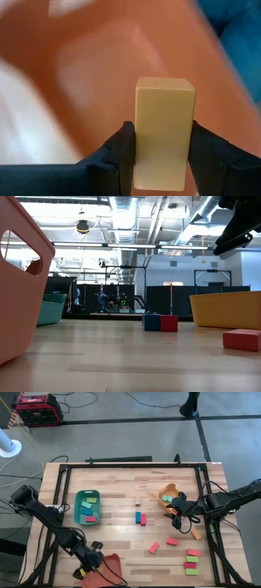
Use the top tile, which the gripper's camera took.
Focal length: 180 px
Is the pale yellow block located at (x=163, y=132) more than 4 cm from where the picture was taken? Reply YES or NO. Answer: YES
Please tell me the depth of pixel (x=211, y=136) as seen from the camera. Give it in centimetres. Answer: 7.9 cm
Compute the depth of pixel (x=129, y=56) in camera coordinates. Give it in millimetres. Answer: 201 mm
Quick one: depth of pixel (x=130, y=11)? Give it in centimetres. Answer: 18.5 cm
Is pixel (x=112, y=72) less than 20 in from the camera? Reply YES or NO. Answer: YES
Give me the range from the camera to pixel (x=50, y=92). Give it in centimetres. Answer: 18.5 cm
